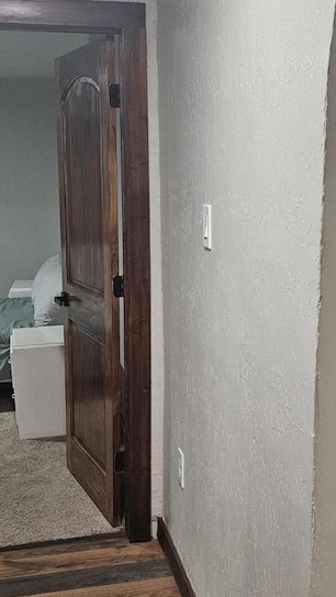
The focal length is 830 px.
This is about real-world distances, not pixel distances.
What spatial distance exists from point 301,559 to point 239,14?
4.06 ft

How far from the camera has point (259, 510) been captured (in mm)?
1898

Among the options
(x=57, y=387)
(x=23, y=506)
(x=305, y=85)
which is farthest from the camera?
(x=57, y=387)

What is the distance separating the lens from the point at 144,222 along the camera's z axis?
314cm

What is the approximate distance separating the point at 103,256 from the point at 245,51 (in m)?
1.46

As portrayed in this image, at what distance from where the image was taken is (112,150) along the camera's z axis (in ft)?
10.4

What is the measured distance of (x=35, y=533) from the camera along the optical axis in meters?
3.39

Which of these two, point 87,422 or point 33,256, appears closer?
point 87,422

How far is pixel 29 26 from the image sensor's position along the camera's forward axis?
3.05 metres

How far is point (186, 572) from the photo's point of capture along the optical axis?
2846mm

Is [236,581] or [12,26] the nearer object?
[236,581]

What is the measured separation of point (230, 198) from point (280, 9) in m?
0.56

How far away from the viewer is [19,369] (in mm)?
4538

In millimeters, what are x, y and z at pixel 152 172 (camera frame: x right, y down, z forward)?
(-59, -478, 3159)

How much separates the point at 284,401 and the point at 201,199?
92 cm

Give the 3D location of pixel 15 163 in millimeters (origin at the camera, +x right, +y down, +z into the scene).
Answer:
(-1284, -1142, 7100)

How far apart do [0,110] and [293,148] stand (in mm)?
5794

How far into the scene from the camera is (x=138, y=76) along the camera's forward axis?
3.08 metres

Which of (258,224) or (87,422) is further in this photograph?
(87,422)

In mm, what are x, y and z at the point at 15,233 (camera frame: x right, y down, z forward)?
(-1306, -556, 7212)

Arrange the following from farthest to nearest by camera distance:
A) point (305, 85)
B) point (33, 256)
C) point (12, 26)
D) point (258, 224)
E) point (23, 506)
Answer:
point (33, 256), point (23, 506), point (12, 26), point (258, 224), point (305, 85)

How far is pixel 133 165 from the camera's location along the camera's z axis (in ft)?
10.2

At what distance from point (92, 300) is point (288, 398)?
1902 millimetres
